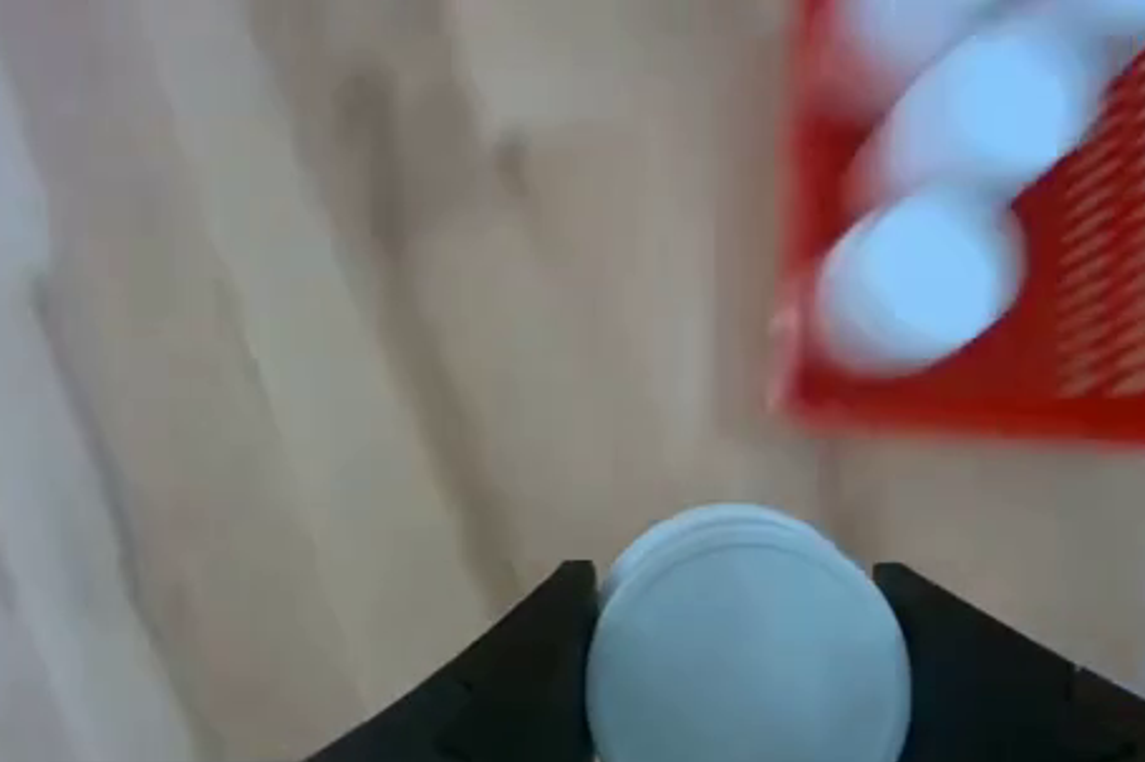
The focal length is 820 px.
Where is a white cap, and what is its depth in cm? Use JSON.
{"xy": [745, 664], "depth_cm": 8.5}
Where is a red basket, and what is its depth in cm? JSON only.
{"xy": [1083, 372], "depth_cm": 24.7}
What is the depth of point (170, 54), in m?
0.24
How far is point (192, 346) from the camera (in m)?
0.24
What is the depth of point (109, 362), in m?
0.24
